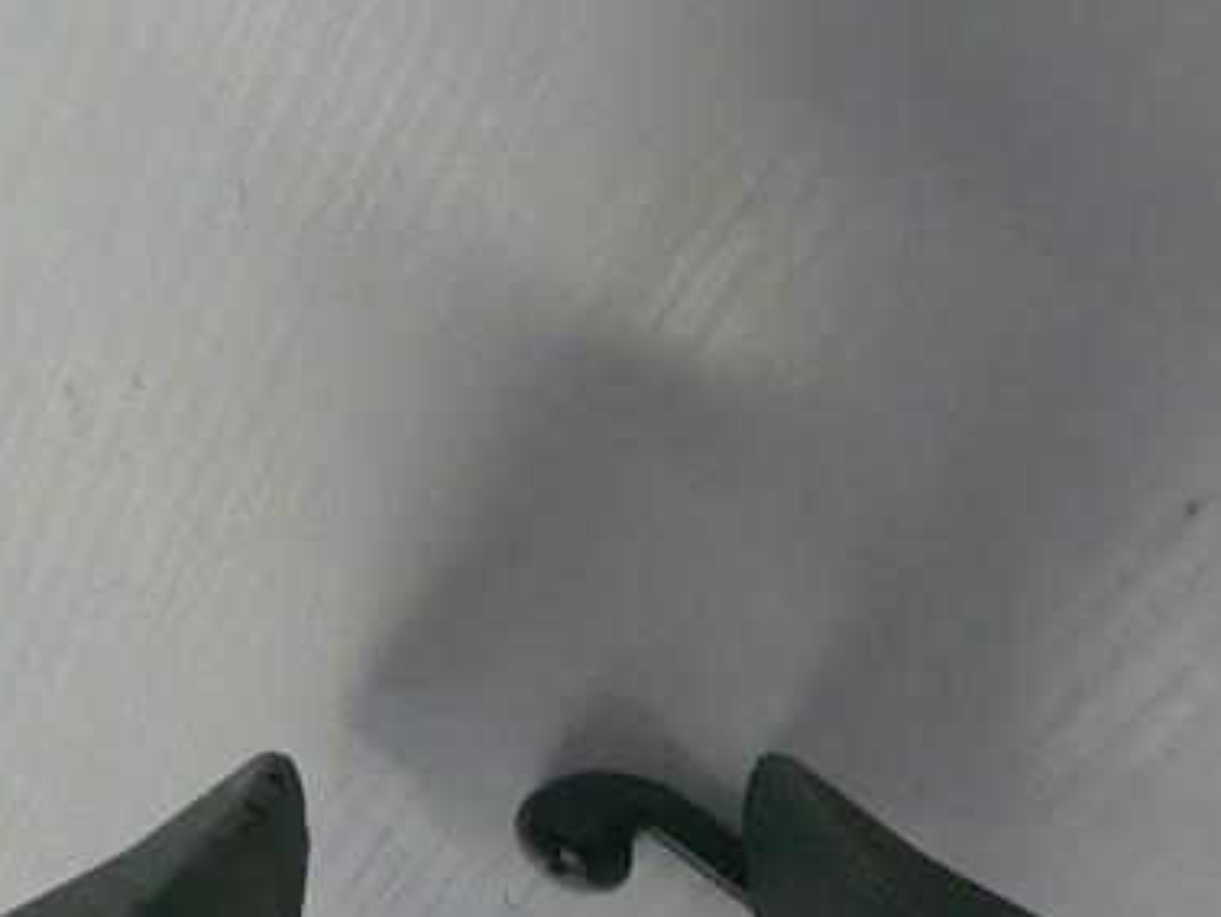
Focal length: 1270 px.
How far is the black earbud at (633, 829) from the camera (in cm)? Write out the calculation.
Real span ≈ 1.2 cm
Edges: (630, 874), (637, 777)
Span in pixels = √((637 − 630)² + (874 − 777)²) = 97 px
Depth = focal length × real span ÷ span in pixels = 1270 × 1.2 ÷ 97 = 15.7 cm
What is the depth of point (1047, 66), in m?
0.123
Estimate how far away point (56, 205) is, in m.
0.153
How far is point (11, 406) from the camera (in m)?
0.163
